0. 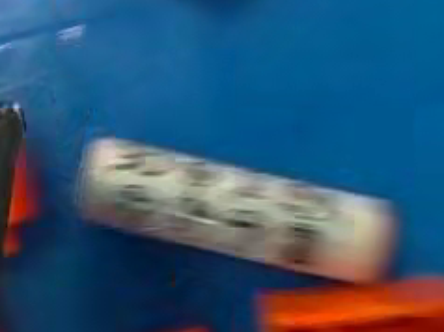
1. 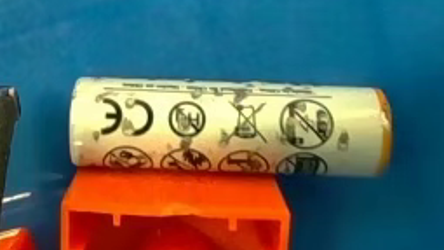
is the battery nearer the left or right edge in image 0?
left
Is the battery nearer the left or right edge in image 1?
left
